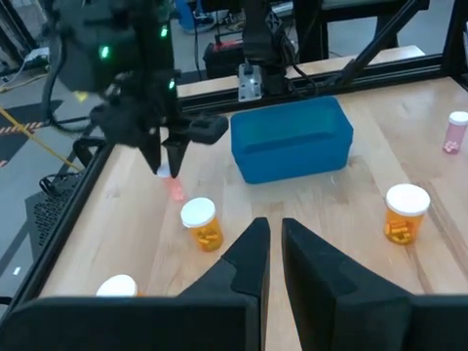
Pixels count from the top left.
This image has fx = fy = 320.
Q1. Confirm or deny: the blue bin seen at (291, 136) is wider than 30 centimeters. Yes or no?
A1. No.

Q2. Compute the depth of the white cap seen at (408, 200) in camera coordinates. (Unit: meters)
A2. Estimated at 0.356 meters.

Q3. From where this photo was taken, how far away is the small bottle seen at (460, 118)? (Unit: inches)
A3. Looks like 17.8 inches.

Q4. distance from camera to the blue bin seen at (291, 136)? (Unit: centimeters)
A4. Depth: 46.9 centimeters.

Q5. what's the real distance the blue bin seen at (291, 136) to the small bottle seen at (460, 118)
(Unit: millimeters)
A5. I get 245 millimeters.

